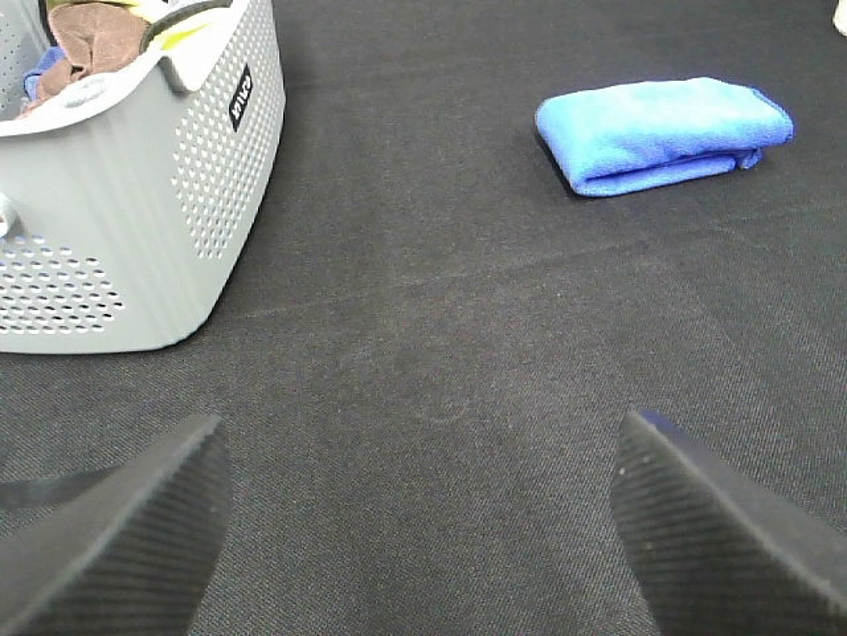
Query: how far to the perforated grey plastic basket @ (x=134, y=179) from the fingertips
Result: 28 centimeters.
